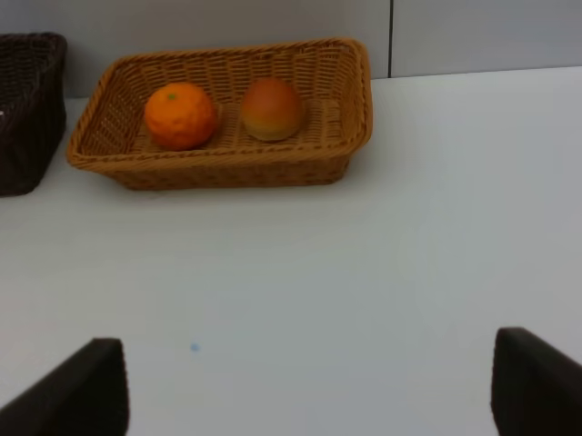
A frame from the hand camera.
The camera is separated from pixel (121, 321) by 42.7 centimeters.
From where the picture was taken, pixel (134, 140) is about 58.0 centimeters away.
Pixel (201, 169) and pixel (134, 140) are 13.5 centimeters apart.
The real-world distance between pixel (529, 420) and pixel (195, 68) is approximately 54.9 centimeters.
